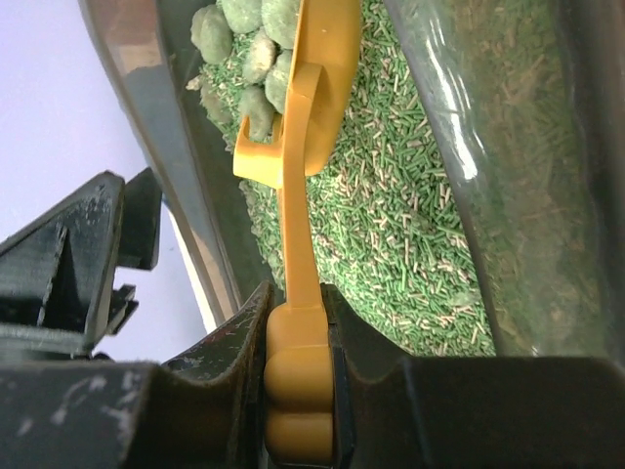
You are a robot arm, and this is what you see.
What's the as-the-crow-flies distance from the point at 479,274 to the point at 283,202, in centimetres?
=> roughly 7.0 cm
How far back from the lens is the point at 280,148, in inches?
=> roughly 6.6 in
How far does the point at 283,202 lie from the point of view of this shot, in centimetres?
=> roughly 13.5 cm
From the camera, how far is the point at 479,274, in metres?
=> roughly 0.091 m
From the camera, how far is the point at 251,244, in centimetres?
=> roughly 30.3 cm
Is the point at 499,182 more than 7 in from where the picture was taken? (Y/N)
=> N
